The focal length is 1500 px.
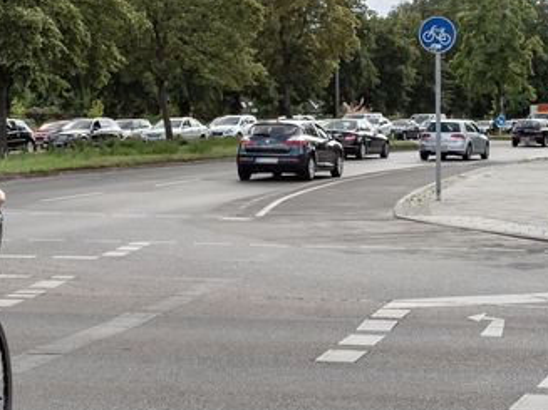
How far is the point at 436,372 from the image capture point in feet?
28.5

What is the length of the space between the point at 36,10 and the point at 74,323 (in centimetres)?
3270

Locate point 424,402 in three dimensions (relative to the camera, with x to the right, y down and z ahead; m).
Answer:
(0.77, 1.01, 7.75)

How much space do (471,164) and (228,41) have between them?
430 inches

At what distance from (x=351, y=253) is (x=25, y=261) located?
3.66 m

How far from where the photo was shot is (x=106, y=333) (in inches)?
401

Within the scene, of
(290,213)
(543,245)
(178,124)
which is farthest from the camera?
(178,124)

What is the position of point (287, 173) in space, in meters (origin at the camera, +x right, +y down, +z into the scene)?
(0.33, -0.79, 37.27)

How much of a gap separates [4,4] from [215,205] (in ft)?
59.5

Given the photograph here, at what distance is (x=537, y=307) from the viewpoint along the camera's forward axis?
465 inches

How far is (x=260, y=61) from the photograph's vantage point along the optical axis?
68.0m

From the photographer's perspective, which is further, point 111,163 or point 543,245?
point 111,163

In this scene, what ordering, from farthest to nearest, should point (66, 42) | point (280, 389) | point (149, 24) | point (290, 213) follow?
1. point (149, 24)
2. point (66, 42)
3. point (290, 213)
4. point (280, 389)

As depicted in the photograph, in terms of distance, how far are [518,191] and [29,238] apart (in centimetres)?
1390

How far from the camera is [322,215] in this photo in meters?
24.0

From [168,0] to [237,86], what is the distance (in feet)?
14.1

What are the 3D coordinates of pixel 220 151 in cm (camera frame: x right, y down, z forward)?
(-204, -204, 5703)

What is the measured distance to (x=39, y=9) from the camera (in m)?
42.8

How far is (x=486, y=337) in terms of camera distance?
10.1 m

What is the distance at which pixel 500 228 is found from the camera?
20364 mm

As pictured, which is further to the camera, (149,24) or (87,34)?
(149,24)

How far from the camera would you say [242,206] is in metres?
26.1

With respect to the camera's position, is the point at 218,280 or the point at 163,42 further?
the point at 163,42
